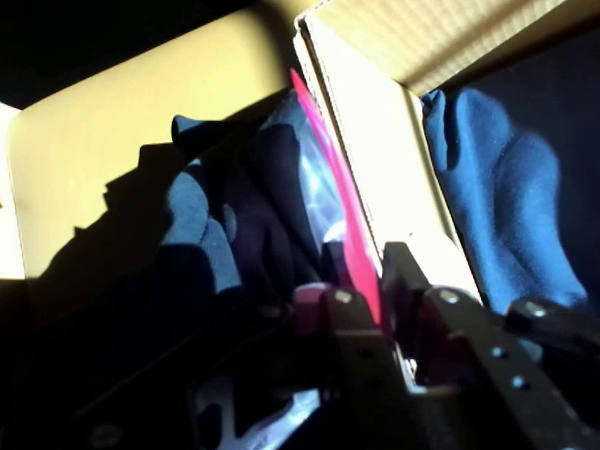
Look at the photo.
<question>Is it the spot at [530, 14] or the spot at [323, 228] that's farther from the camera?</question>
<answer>the spot at [530, 14]</answer>
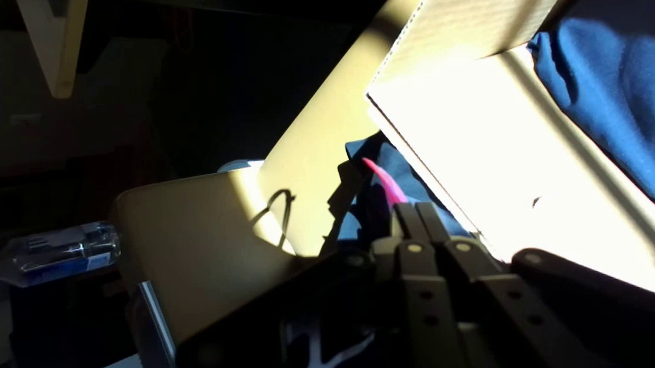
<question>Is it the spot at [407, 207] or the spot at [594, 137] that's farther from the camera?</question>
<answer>the spot at [594, 137]</answer>
